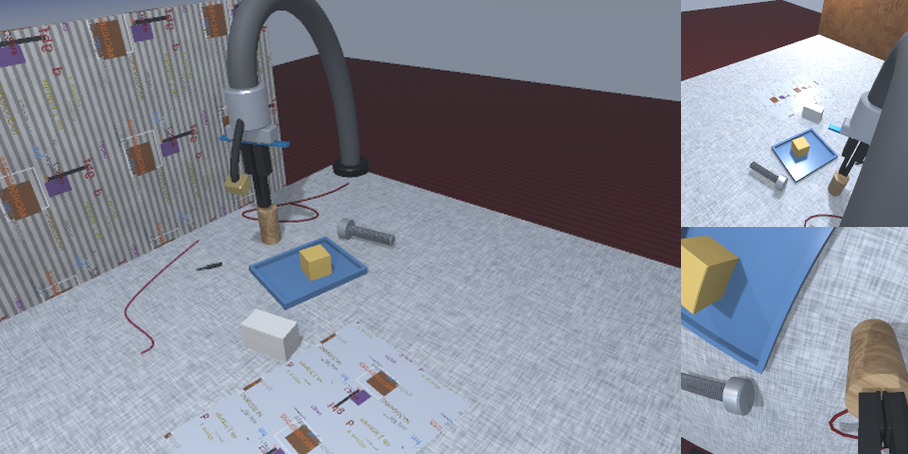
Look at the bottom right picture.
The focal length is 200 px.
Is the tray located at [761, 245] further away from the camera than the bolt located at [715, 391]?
No.
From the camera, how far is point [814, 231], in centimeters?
12.4
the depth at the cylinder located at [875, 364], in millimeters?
93
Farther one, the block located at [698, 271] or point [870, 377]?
block located at [698, 271]
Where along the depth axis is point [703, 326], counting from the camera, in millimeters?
194
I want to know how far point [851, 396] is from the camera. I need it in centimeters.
9.6
